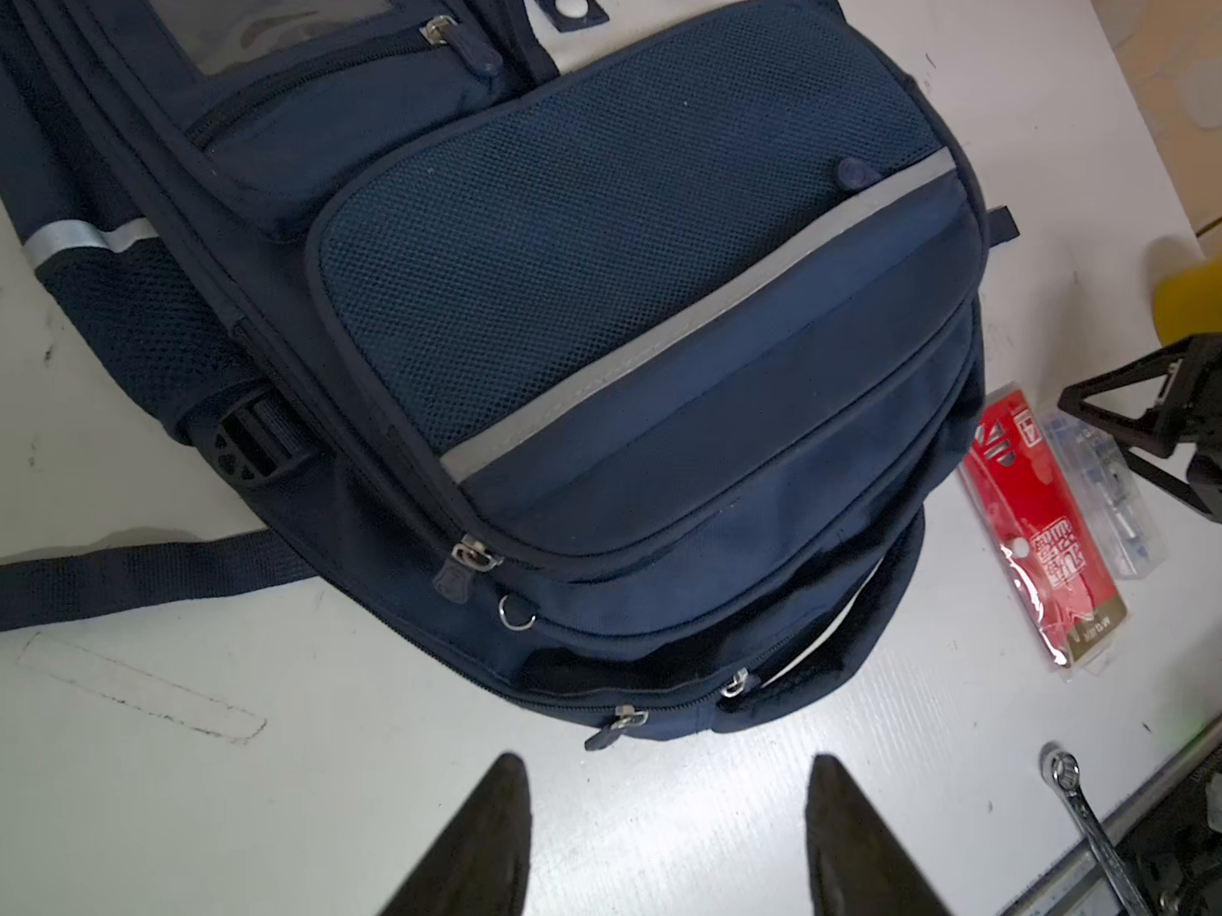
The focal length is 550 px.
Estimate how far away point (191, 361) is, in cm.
21.0
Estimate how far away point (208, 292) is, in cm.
19.8
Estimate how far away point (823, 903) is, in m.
0.083
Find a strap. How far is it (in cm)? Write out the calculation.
Position in the image: (62, 589)
Edges: (100, 549), (111, 612)
Span in the image = √((111 - 100)² + (612 - 549)²) = 64 px
Real span ≈ 2.4 cm
Depth = focal length · real span / span in the image = 550 · 2.4 / 64 = 20.6 cm
